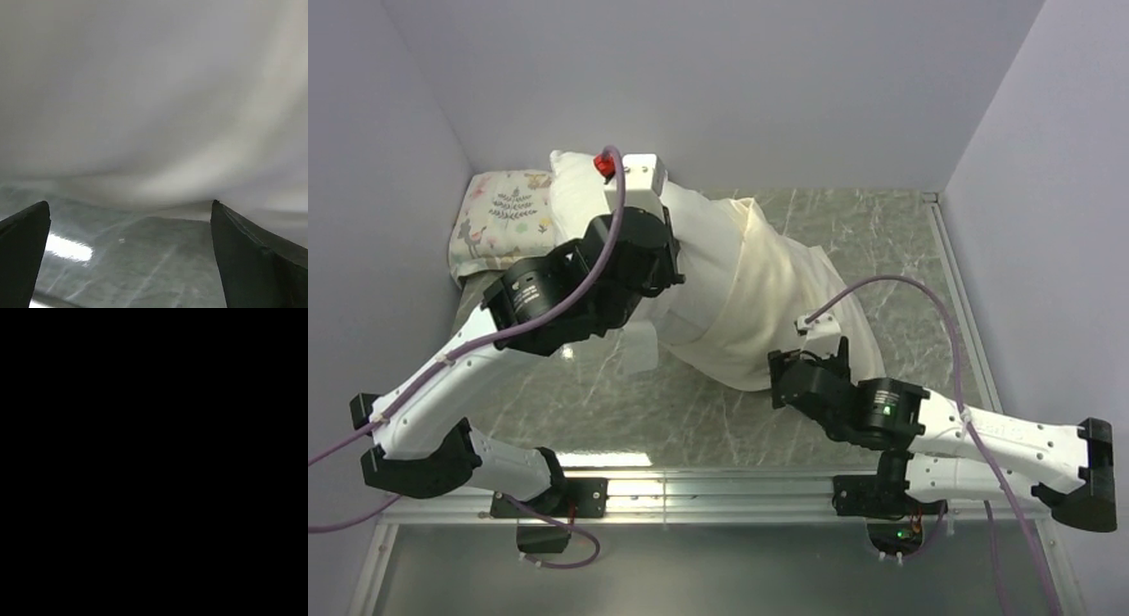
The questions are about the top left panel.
1. how far in front of the tool tip is the bright glare @ (68, 248), along the approach
No need to be exact.
6 centimetres.
2. Where's the bright glare @ (68, 248) relative to the claw, left or right?
Hmm, left.
